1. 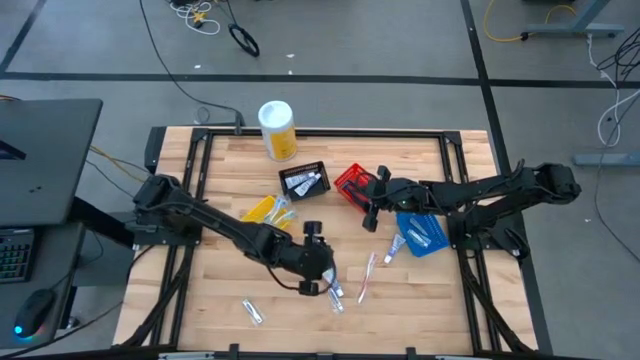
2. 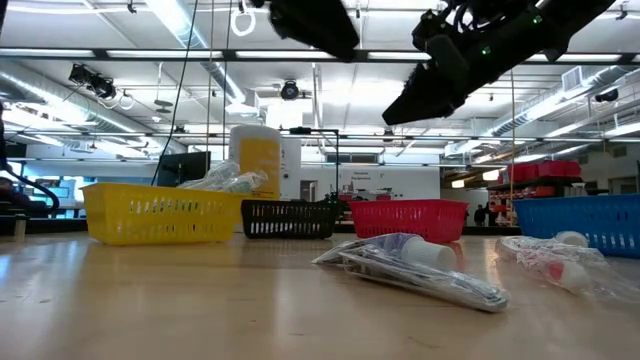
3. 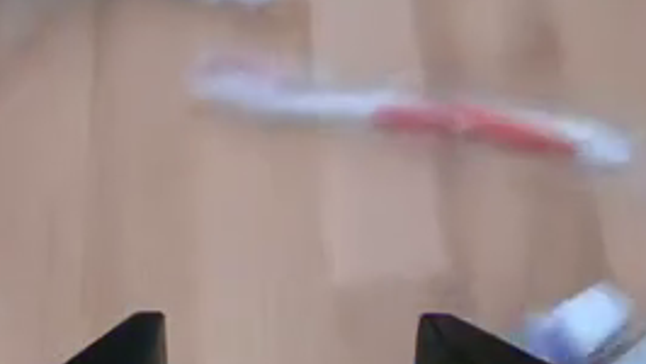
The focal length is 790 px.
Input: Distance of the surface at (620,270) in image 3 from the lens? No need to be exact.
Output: 27 cm
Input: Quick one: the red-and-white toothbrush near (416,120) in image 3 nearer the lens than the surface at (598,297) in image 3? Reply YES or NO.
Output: NO
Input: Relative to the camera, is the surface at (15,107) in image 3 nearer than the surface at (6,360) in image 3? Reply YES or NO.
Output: NO
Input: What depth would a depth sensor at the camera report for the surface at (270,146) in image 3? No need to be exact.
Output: 30 cm
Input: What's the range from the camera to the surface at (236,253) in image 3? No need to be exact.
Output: 28 cm
